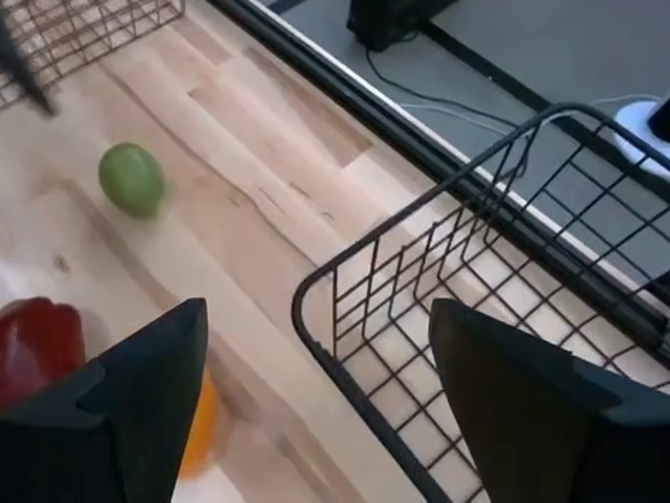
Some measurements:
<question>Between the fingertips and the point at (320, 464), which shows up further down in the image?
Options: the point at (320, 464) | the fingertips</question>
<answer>the point at (320, 464)</answer>
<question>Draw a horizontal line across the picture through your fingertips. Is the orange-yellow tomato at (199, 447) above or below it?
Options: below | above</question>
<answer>below</answer>
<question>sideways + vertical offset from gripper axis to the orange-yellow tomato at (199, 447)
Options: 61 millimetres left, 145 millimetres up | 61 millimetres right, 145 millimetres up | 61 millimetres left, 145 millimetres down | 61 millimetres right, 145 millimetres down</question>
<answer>61 millimetres left, 145 millimetres down</answer>
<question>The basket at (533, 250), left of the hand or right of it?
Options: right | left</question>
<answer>right</answer>
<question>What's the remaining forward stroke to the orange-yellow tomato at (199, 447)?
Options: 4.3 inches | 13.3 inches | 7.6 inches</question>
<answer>4.3 inches</answer>
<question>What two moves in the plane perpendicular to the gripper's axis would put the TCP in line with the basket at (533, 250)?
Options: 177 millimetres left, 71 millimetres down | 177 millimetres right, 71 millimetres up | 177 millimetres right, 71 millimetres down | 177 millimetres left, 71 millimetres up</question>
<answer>177 millimetres right, 71 millimetres down</answer>
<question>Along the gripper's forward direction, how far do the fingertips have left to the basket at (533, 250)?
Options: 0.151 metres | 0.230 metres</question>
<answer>0.230 metres</answer>
